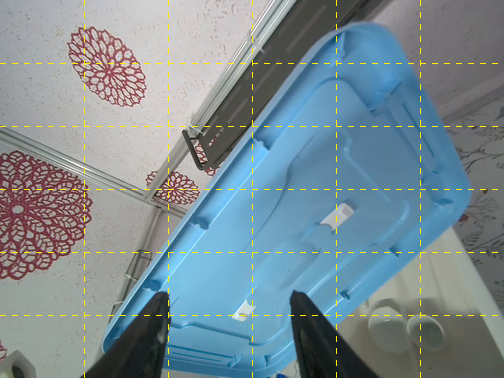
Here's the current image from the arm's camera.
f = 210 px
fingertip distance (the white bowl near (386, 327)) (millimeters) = 449
